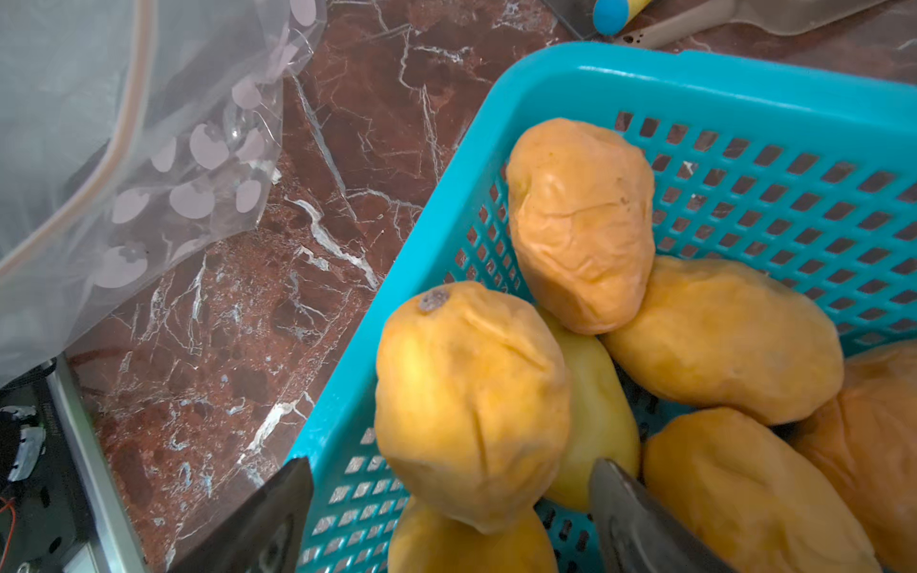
need to line the fingers up with the teal basket seen at (781, 150), which way, left or right? right
What is the distance between the camera and the lumpy orange oval potato seen at (578, 175), in mm? Leave out the unit. 115
Find: distance between gripper tips and the bright yellow wrinkled potato seen at (473, 390). (in mm) Leave out the unit. 32
Please say whether the lumpy orange oval potato seen at (578, 175) lies to the right of the robot's hand. yep
What's the camera depth reading for the teal basket seen at (781, 150), in mm? Leave out the unit. 121
